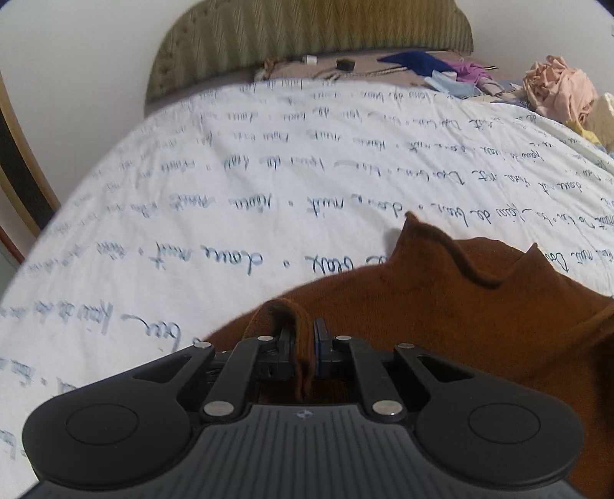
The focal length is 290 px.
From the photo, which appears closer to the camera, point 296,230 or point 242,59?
point 296,230

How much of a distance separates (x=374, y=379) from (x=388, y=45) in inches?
59.38

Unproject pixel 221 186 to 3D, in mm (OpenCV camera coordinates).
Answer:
(-82, -69, 276)

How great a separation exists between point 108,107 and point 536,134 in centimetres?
113.6

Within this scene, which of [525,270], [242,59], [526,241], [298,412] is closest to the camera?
[298,412]

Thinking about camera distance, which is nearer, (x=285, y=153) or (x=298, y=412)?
(x=298, y=412)

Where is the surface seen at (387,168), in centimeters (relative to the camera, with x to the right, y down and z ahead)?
(9.5, -9.8, 30.4)

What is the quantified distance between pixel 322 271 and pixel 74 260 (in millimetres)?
236

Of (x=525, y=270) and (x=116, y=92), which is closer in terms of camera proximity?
(x=525, y=270)

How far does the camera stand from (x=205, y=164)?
302mm

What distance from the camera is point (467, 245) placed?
0.727 feet

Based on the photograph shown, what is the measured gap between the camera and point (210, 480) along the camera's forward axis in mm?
36

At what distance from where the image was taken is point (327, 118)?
369 mm

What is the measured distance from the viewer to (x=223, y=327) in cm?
17.9

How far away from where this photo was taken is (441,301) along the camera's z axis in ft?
0.60

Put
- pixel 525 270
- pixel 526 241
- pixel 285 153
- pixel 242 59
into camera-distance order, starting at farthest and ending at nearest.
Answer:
pixel 242 59 → pixel 285 153 → pixel 526 241 → pixel 525 270

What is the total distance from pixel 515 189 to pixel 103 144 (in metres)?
1.08

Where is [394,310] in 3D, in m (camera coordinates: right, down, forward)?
(0.061, 0.036, 0.183)

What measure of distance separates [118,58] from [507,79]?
5.474 feet

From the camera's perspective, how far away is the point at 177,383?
0.217ft

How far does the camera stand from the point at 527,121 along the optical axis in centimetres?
41.4

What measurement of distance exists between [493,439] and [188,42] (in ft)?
3.37

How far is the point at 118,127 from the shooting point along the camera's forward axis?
744 mm
